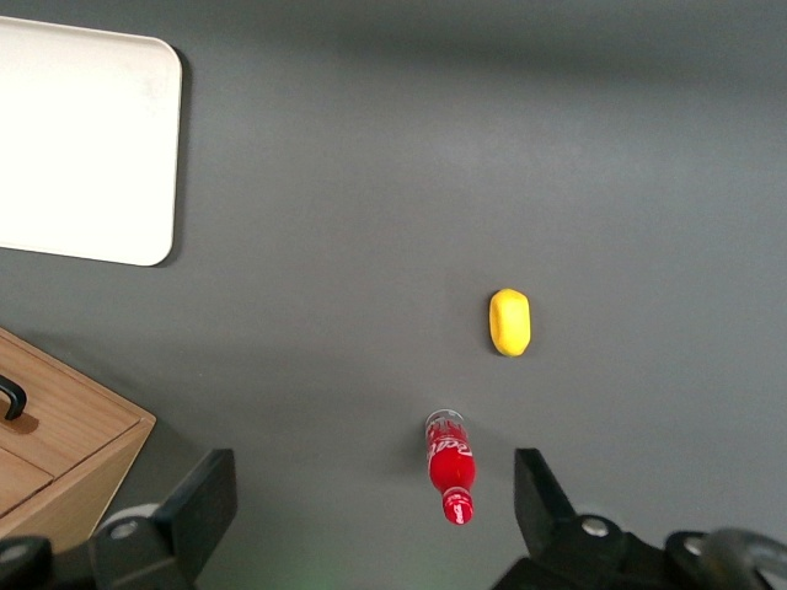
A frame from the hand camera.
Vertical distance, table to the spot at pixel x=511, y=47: 0 cm
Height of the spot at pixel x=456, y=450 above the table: 11 cm
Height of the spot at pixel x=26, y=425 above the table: 13 cm
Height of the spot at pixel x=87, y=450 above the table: 12 cm
